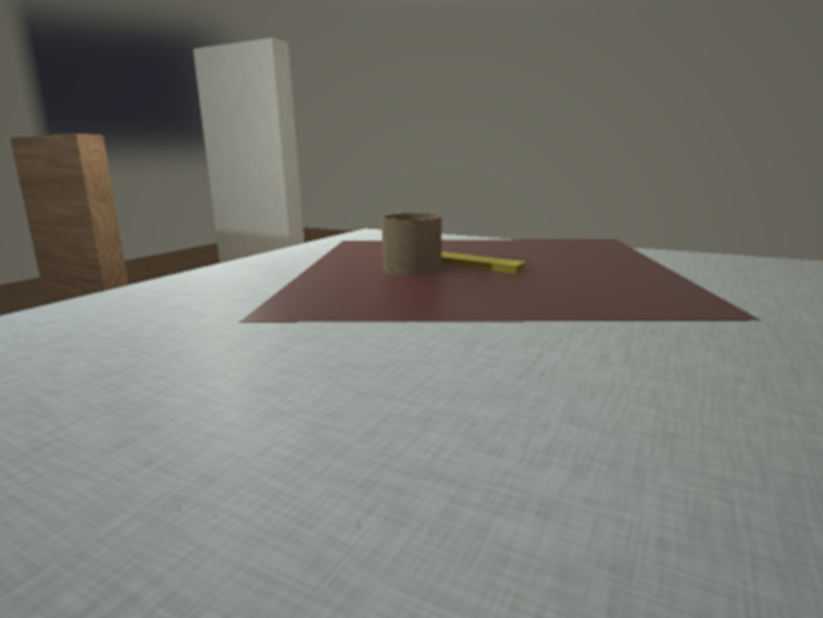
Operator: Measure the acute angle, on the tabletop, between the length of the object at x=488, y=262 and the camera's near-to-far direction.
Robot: 52 degrees
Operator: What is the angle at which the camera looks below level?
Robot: 18 degrees
